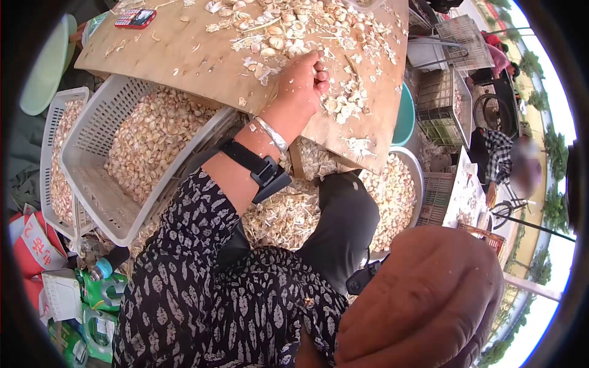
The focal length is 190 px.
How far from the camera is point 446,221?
2.395 ft

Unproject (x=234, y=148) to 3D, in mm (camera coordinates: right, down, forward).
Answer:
(-76, -49, 223)

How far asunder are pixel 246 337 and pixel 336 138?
1.180 ft

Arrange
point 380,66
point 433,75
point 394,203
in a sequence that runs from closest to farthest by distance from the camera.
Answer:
1. point 380,66
2. point 394,203
3. point 433,75

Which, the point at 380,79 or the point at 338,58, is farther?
the point at 380,79

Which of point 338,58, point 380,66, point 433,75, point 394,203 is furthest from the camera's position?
point 433,75

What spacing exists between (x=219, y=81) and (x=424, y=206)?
3.885ft

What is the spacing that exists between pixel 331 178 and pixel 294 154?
0.407ft

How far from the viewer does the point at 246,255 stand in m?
0.340

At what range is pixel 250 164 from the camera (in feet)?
0.736

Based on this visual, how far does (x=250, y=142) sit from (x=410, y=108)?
0.912 meters

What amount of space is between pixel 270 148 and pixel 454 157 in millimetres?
1487

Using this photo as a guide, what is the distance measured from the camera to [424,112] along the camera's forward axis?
92.0cm

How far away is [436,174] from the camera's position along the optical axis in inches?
38.04

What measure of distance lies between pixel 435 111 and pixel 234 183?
121.6cm

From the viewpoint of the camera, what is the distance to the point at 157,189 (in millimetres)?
337

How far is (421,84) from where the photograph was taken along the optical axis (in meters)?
1.053

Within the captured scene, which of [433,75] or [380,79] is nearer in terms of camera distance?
[380,79]

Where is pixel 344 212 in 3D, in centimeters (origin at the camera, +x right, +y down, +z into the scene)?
(10.8, 5.2, 39.4)

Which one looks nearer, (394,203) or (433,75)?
(394,203)

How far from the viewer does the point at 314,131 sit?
1.145ft

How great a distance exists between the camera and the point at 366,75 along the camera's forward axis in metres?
0.371

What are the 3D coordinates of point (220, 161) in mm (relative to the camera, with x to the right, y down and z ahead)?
(-93, -32, 222)
